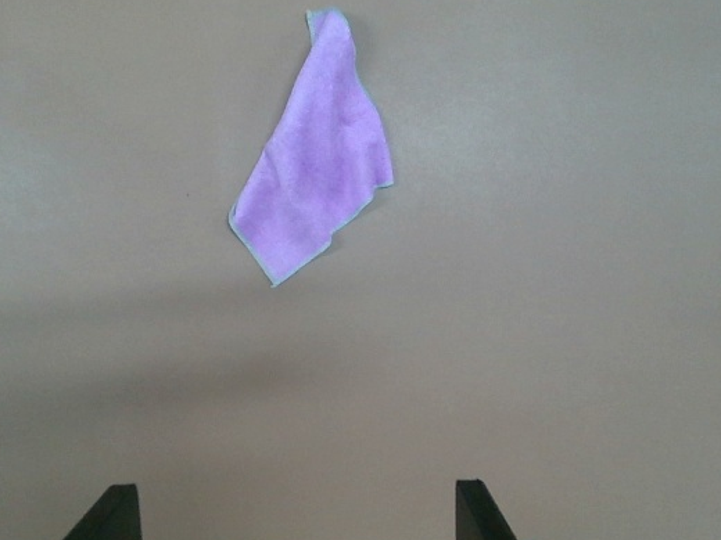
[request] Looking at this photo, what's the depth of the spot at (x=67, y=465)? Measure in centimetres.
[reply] 62.9 centimeters
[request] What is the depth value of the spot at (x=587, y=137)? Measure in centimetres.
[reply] 61.1 centimeters
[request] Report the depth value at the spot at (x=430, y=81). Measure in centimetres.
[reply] 59.8 centimeters
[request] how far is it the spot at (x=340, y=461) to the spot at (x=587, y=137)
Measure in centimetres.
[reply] 47.1 centimeters
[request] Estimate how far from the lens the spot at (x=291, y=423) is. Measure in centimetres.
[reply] 63.6 centimeters
